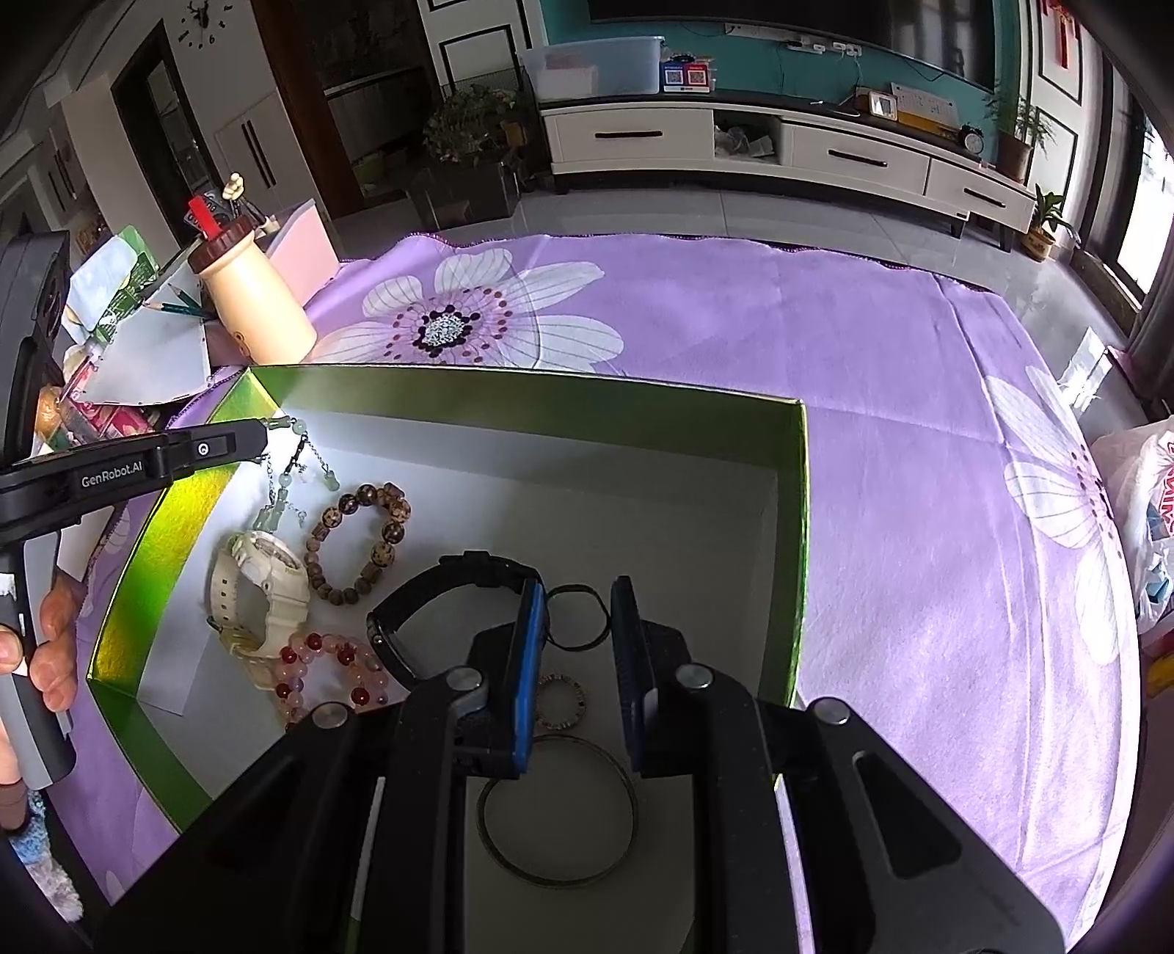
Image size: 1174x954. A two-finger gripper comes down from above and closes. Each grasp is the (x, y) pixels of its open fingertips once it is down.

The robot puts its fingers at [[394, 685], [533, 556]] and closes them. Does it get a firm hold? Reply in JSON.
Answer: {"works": true}

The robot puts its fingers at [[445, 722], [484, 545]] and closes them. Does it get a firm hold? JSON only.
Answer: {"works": true}

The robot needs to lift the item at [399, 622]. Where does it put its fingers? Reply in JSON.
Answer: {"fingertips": [[408, 572], [454, 617]]}

